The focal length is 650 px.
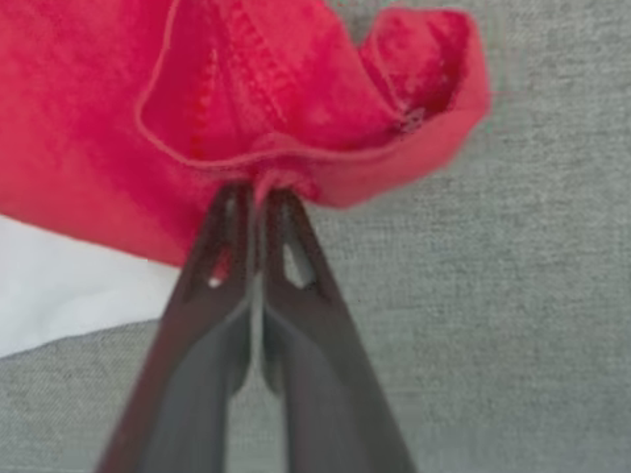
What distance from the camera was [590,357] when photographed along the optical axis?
0.460 feet

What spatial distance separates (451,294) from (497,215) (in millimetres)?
19

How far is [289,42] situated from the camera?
11.4 cm

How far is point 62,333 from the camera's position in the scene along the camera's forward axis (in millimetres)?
148

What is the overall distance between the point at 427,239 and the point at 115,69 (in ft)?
0.23

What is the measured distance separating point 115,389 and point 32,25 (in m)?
0.09

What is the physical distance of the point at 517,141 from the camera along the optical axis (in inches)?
5.02

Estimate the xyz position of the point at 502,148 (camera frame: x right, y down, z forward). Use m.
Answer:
(0.036, -0.017, 0.128)

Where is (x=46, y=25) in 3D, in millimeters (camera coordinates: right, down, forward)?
(-50, -39, 111)

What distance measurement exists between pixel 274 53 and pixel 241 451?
92mm

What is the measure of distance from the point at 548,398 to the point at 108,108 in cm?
10.6

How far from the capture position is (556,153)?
128 mm

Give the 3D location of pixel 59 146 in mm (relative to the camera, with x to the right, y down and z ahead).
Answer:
(-47, -16, 113)

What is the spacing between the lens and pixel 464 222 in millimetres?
134

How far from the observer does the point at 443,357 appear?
14.4cm

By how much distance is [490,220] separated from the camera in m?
0.13

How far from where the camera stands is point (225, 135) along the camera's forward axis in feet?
0.39
